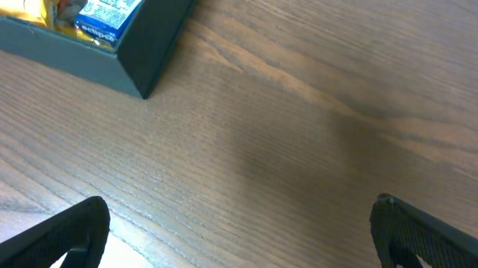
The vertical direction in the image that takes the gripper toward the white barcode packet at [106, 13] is up.
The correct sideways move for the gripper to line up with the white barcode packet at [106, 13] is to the left.
